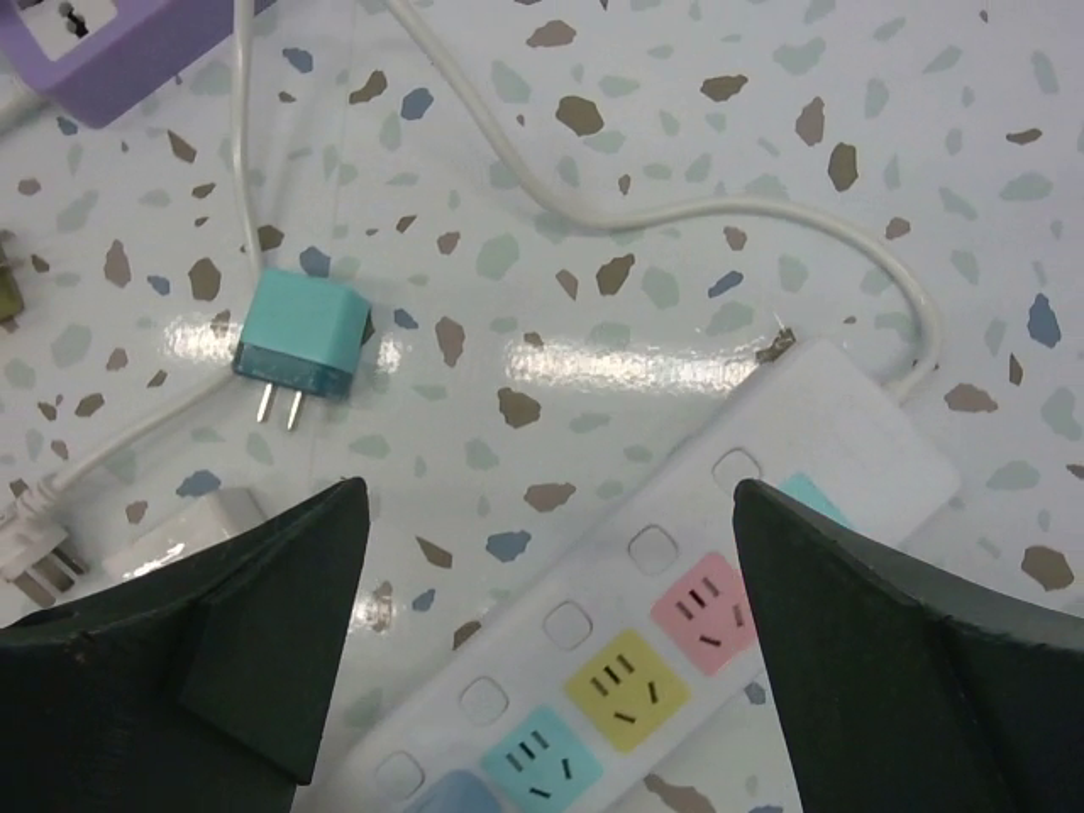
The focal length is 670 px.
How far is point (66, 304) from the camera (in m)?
0.289
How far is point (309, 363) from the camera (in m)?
0.256
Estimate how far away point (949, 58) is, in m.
0.276
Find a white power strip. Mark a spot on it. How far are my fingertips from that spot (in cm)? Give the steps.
Where the fingertips would meet: pixel (549, 497), depth ≈ 14.9 cm
White power strip: pixel (578, 686), depth ≈ 24.2 cm
Ahead = object depth − fingertip depth = 24.2 − 14.9 = 9.3 cm
Right of the fingertips ≈ 1.0 cm
Down from the fingertips ≈ 8.0 cm
Distance = √(ahead² + right² + down²) = √(9.3² + 1.0² + 8.0²) = 12.3 cm
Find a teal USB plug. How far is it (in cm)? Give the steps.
Location: (302, 331)
Edge pixels: (241, 333), (354, 369)
Apparent span = √((354 − 241)² + (369 − 333)²) = 119 px
True span ≈ 4.4 cm
Depth = focal length × true span ÷ apparent span = 670 × 4.4 ÷ 119 = 24.8 cm
